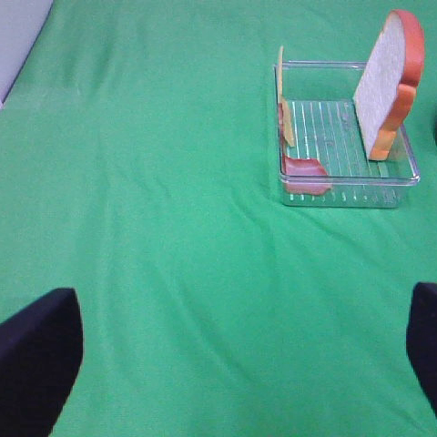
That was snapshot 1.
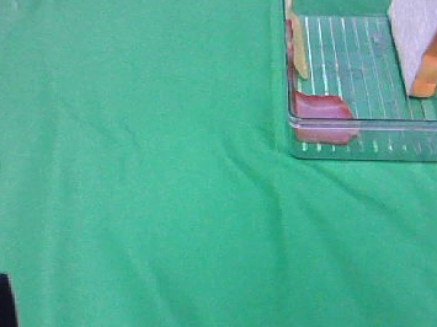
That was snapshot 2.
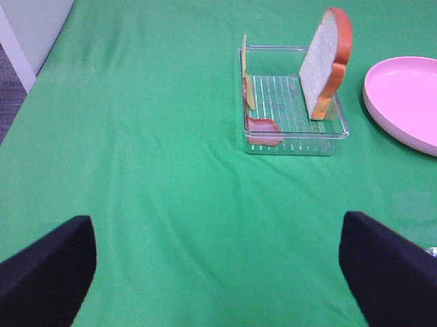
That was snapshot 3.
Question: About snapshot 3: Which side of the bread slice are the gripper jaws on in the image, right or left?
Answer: Left.

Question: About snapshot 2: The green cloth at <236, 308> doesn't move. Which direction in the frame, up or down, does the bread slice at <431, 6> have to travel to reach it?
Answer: Down.

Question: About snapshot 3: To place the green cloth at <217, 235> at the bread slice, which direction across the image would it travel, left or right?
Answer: Right.

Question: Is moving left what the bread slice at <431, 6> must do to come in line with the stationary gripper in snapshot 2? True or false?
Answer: True.

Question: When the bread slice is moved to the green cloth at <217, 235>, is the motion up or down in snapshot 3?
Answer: Down.

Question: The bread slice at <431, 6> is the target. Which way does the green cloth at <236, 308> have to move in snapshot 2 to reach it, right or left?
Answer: Right.

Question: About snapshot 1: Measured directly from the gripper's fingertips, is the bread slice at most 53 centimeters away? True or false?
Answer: True.

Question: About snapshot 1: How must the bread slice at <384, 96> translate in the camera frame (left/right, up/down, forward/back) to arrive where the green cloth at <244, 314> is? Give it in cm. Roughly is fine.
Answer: 14 centimeters left, 20 centimeters down and 8 centimeters back.

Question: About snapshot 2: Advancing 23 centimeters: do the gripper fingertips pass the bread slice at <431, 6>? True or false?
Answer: False.

